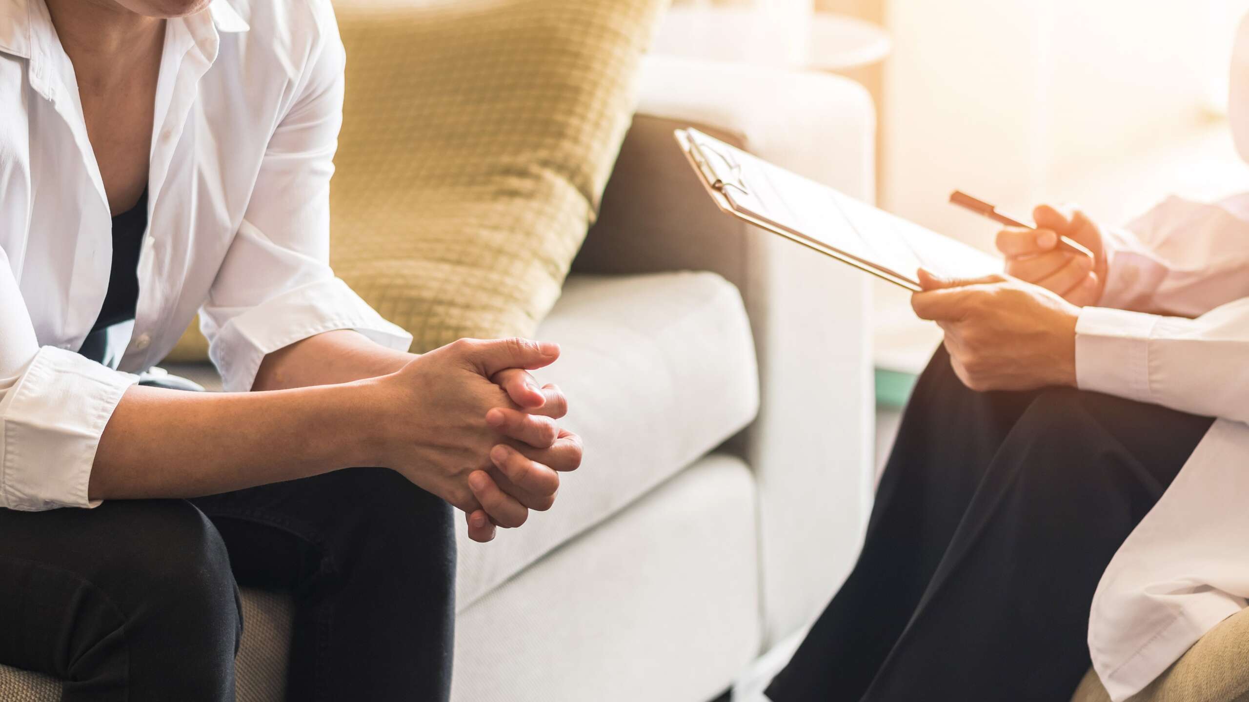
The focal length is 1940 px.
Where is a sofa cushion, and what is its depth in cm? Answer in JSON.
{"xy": [630, 402], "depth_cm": 185.4}
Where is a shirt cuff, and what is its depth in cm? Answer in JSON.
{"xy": [293, 327], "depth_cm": 160.3}
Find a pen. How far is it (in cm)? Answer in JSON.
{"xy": [1008, 220], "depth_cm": 177.7}
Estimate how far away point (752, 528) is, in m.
2.08
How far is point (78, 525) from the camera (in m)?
1.39
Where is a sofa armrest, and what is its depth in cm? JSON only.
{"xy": [773, 291], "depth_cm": 207.9}
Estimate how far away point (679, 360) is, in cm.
193.3
